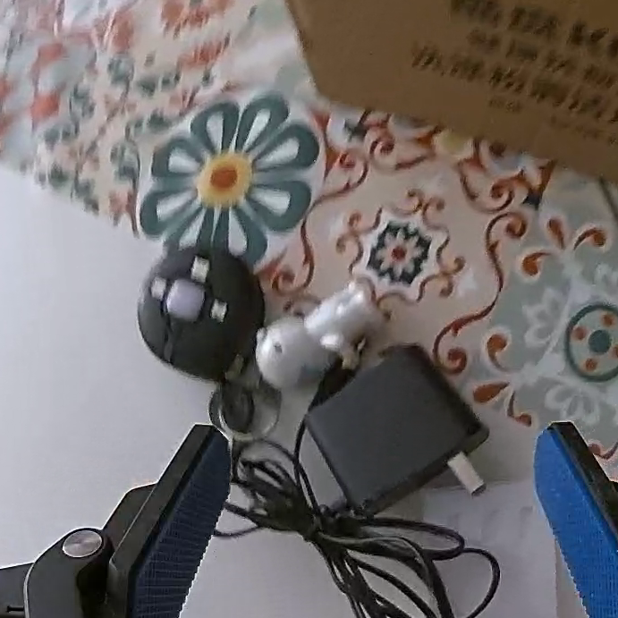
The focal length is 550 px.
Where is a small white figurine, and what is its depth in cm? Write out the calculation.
Position in the image: (318, 338)
Edges: (259, 370), (380, 310)
Size in the image = sqrt((380 - 259)^2 + (370 - 310)^2) = 135 px
Actual size ≈ 5.1 cm
Distance = focal length * actual size / size in the image = 550 * 5.1 / 135 = 20.8 cm
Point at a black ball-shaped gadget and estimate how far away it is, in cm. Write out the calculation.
Position in the image: (198, 316)
Edges: (180, 370), (222, 248)
Size in the image = sqrt((222 - 180)^2 + (370 - 248)^2) = 129 px
Actual size ≈ 5.2 cm
Distance = focal length * actual size / size in the image = 550 * 5.2 / 129 = 22.2 cm
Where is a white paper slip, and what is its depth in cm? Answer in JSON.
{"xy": [516, 597], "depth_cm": 17.6}
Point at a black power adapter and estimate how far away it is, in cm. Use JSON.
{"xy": [394, 437], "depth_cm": 18.3}
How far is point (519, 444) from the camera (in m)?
0.21
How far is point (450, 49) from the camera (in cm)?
18.2
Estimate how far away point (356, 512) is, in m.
0.18
